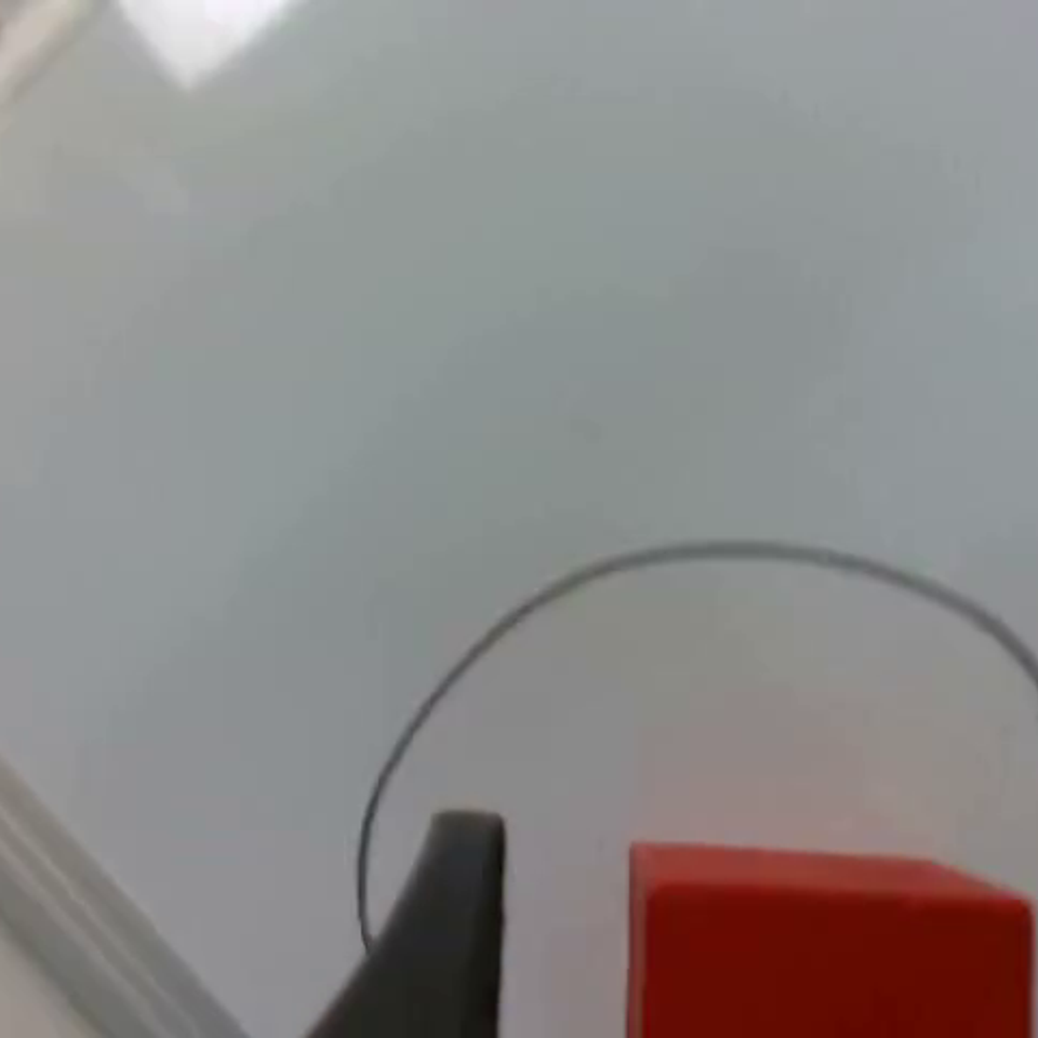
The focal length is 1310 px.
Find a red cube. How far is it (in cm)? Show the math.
Pixel: (753, 941)
Edge pixels: (632, 940), (1032, 940)
Span in pixels = 1032 - 632 = 400 px
Actual span ≈ 3.7 cm
Depth = focal length * actual span / span in pixels = 1310 * 3.7 / 400 = 12.1 cm
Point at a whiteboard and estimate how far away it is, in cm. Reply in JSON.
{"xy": [258, 373], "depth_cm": 23.8}
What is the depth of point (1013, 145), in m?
0.232
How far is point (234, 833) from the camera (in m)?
0.228
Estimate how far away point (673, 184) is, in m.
0.236
